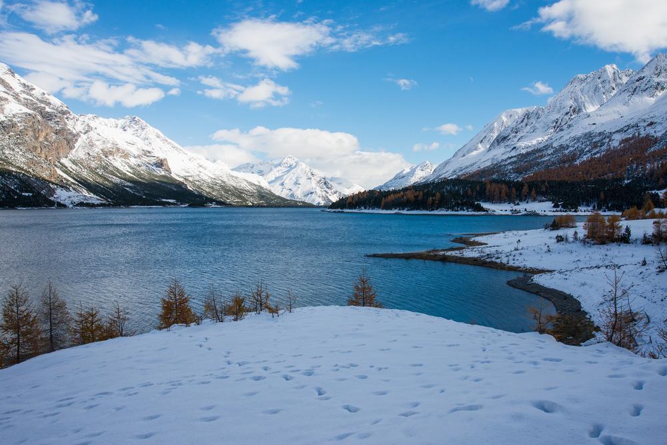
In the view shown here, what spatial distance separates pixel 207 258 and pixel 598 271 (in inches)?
2149

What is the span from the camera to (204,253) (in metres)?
64.6

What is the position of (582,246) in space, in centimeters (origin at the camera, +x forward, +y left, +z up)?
(4974, -3530, -346)

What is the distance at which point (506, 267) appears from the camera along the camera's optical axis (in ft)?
162

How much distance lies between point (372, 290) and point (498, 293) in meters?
13.2

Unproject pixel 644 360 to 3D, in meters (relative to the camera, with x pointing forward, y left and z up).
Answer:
(9.71, -8.63, -3.84)

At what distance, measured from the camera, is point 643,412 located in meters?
6.40

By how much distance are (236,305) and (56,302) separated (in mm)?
18594

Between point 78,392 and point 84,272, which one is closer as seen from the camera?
point 78,392

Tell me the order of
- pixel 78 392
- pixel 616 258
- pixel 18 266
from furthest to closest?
pixel 18 266 > pixel 616 258 > pixel 78 392

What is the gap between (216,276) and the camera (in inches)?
1826

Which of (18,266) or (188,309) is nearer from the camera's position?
(188,309)

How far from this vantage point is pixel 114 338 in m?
17.2

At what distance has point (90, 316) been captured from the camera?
2658cm

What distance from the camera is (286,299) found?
36.0 metres

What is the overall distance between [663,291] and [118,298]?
47.3 metres

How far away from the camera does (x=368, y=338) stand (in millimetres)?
14756

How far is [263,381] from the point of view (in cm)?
975

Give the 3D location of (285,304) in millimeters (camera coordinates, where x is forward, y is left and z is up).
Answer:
(34123, 4721, -8091)

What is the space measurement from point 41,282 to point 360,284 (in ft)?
126

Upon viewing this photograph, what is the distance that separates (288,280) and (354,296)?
530 inches

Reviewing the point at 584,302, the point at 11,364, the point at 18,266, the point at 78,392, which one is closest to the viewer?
the point at 78,392

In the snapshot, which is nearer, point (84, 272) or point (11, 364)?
point (11, 364)
